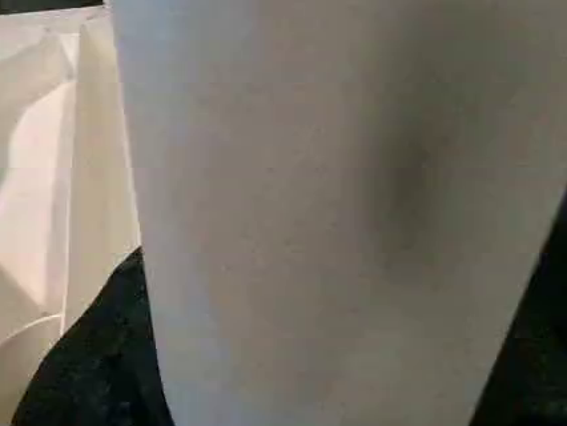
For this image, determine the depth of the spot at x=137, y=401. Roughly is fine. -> 67 mm.
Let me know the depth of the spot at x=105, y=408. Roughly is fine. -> 62 mm.
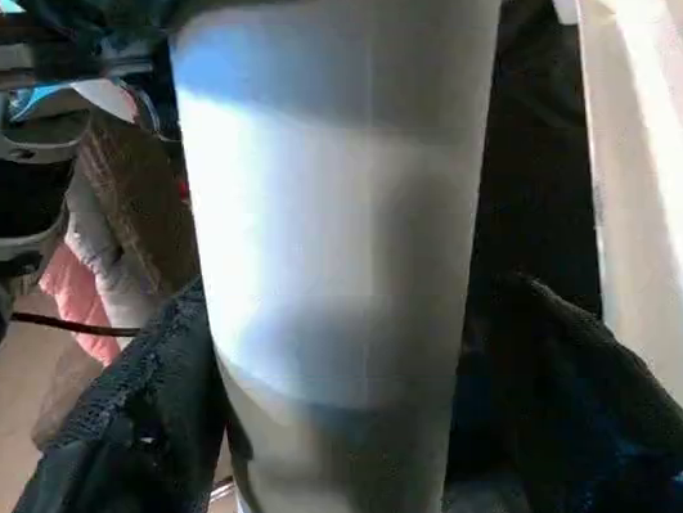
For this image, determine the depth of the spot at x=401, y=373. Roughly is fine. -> 74 mm.
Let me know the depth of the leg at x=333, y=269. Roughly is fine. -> 65 mm.
